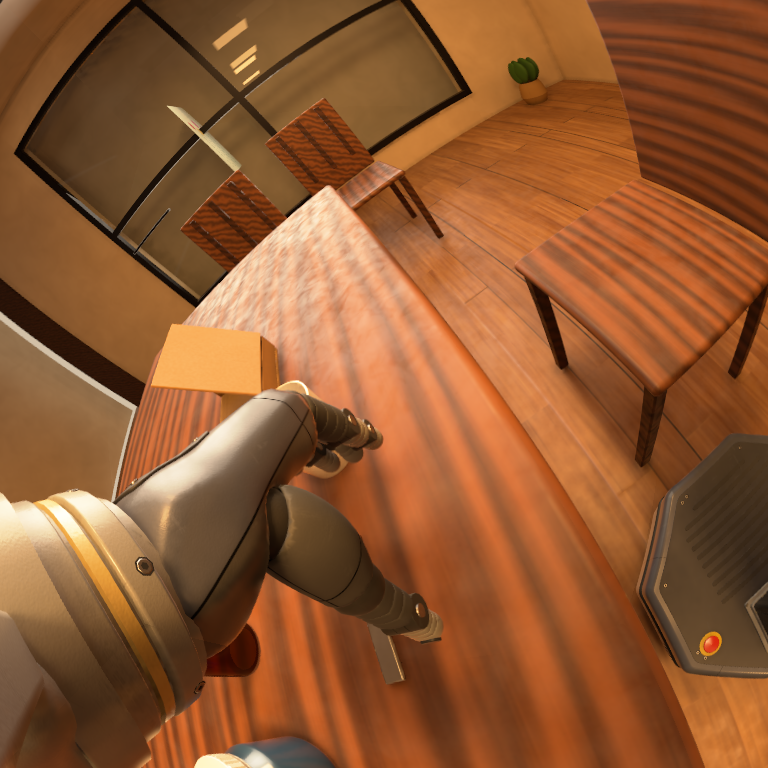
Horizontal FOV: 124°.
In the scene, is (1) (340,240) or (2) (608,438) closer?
(1) (340,240)

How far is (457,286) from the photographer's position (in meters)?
1.57

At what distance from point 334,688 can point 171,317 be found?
3.58 metres

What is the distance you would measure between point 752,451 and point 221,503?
86.8 centimetres

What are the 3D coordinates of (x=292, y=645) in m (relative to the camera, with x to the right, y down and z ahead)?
(-0.084, 0.240, 0.256)

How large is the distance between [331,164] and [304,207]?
45.99 inches

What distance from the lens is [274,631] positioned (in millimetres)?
274

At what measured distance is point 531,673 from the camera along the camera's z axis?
0.512 ft

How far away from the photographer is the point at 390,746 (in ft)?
0.54

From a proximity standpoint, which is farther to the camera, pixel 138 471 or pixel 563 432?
pixel 563 432

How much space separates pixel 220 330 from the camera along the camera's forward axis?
48.5cm

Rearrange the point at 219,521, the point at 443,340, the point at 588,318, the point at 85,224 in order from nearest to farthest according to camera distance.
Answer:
1. the point at 219,521
2. the point at 443,340
3. the point at 588,318
4. the point at 85,224

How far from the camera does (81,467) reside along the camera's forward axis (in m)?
2.91

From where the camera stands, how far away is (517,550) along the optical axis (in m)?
0.21

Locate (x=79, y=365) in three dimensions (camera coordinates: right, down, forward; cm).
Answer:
(-335.9, -20.4, 289.3)

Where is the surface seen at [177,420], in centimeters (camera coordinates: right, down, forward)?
(-44.1, 7.8, 66.7)

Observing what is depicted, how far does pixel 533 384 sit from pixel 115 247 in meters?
3.38

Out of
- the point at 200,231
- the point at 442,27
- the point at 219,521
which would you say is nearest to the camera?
the point at 219,521

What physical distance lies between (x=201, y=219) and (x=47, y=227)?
2.22 meters

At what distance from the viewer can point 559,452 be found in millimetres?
941

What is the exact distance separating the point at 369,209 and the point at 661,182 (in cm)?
239.7

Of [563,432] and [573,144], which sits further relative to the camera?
[573,144]

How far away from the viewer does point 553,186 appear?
61.13 inches
